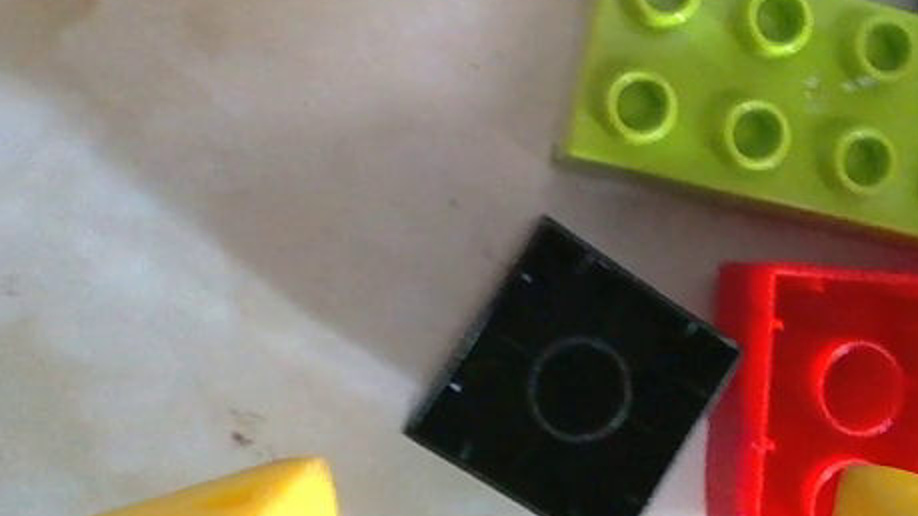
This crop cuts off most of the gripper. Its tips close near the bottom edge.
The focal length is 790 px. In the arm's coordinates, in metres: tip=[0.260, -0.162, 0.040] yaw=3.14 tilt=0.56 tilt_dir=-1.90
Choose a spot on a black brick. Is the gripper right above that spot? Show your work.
Black brick: at (575, 387)
Where the gripper would land: (578, 493)
Offset right in the picture ≈ -0.001 m
Offset up in the picture ≈ 0.013 m
Picture right, in the arm's axes = (cos(yaw), sin(yaw)) = (cos(3.14), sin(3.14)) = (-1.000, 0.002)
Picture up, in the arm's axes = (-sin(yaw), cos(yaw)) = (-0.002, -1.000)
Move = offset right × picture right + offset up × picture up = -0.001 × (-1.000, 0.002) + 0.013 × (-0.002, -1.000) = (0.001, -0.013) m
Goal = tip + move = (0.260, -0.162) + (0.001, -0.013) = (0.261, -0.175) m
Length of the move = √(0.001² + (-0.013)²) = 0.013 m
Lined up (within 0.02 m)? 0.013 < 0.02, so yes
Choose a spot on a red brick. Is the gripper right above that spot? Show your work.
Red brick: at (843, 421)
Where the gripper would land: (578, 493)
Offset right in the picture ≈ 0.037 m
Offset up in the picture ≈ 0.007 m
Picture right, in the arm's axes = (cos(yaw), sin(yaw)) = (cos(3.14), sin(3.14)) = (-1.000, 0.002)
Picture up, in the arm's axes = (-sin(yaw), cos(yaw)) = (-0.002, -1.000)
Move = offset right × picture right + offset up × picture up = 0.037 × (-1.000, 0.002) + 0.007 × (-0.002, -1.000) = (-0.037, -0.007) m
Goal = tip + move = (0.260, -0.162) + (-0.037, -0.007) = (0.223, -0.169) m
Length of the move = √((-0.037)² + (-0.007)²) = 0.038 m
Lined up (within 0.02 m)? 0.038 ≥ 0.02, so no
